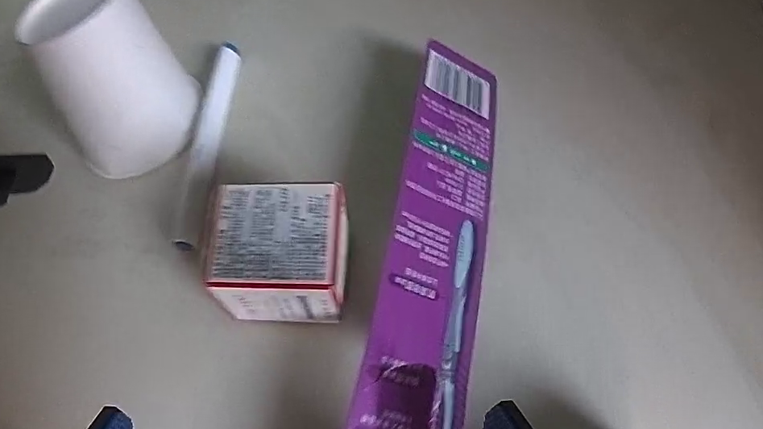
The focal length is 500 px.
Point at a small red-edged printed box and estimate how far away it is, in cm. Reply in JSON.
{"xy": [279, 248], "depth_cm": 15.9}
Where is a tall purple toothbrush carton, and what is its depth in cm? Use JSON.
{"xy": [424, 321], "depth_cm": 16.8}
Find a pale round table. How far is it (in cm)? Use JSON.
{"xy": [665, 240], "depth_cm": 18.1}
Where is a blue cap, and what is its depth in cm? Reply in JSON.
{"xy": [233, 48], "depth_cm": 24.6}
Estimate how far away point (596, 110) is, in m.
0.209
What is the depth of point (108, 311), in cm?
20.7
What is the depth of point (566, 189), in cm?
19.6
